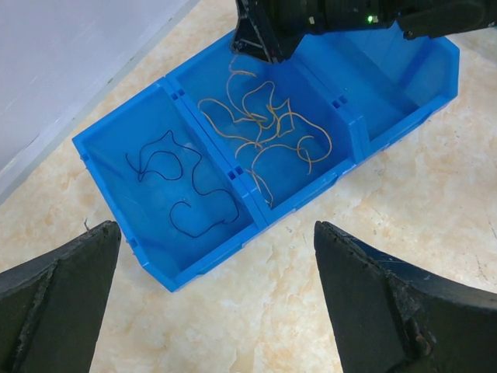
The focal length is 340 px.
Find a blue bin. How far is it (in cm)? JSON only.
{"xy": [196, 194], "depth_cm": 51.5}
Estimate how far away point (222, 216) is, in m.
0.50
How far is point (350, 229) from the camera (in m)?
0.47
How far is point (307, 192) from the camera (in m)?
0.44
